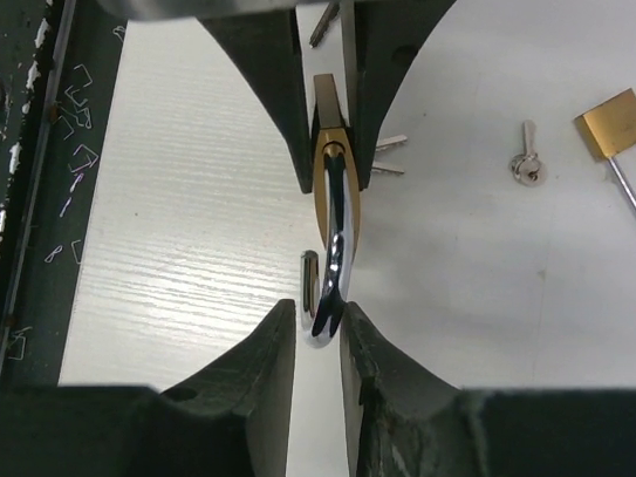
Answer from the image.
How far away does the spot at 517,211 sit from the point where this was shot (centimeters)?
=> 23.6 centimeters
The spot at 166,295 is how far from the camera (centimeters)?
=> 23.5 centimeters
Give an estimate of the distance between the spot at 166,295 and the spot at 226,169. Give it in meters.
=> 0.073 meters
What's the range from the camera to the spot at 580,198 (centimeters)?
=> 23.6 centimeters
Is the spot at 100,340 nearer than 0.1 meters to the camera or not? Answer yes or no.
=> no
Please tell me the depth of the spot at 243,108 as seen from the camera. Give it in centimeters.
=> 24.6 centimeters
